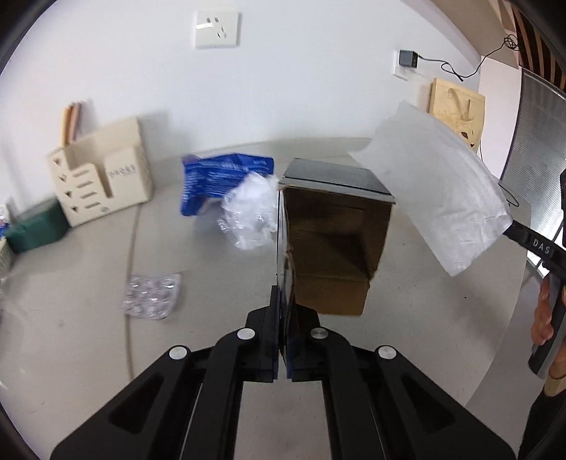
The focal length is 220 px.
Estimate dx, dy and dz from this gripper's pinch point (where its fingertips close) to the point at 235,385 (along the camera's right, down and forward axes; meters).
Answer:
(-0.013, 0.008, -0.080)

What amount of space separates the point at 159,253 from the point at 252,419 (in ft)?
0.785

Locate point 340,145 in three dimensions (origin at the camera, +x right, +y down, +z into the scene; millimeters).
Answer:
(174, -264, 595)

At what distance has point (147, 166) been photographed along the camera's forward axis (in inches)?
14.99

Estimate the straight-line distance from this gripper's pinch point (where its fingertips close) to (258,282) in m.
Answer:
0.117

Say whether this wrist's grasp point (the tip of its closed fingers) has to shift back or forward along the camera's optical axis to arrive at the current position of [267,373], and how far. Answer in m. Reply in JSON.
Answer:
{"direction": "back", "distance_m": 0.068}

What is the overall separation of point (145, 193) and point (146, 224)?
8.4 cm

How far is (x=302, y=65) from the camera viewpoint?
1.336 ft

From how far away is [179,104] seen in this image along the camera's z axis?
359mm

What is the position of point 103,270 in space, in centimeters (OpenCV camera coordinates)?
(-25.8, 5.2, 23.4)

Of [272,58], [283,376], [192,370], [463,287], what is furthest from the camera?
[272,58]

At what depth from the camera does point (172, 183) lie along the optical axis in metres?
0.433

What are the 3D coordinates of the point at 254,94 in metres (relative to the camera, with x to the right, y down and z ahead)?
(-0.063, -0.317, 0.416)

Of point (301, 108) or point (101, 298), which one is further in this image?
point (301, 108)

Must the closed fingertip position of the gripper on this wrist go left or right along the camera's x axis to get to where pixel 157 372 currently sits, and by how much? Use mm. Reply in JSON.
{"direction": "left", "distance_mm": 40}

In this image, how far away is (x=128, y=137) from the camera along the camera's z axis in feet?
1.011

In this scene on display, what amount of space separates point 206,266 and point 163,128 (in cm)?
33.1

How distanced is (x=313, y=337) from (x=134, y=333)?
8.23 inches

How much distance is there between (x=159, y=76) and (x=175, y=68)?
0.128 feet

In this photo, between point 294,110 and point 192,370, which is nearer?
point 192,370

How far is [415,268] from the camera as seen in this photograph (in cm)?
26.2

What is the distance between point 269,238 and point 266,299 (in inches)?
3.72

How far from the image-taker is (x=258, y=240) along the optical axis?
284mm

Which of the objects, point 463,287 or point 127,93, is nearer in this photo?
point 463,287

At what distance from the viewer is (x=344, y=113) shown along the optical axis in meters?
0.537

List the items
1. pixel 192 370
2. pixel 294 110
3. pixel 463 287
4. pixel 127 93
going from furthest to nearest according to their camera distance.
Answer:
pixel 294 110 → pixel 127 93 → pixel 463 287 → pixel 192 370

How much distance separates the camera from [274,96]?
1.432 ft
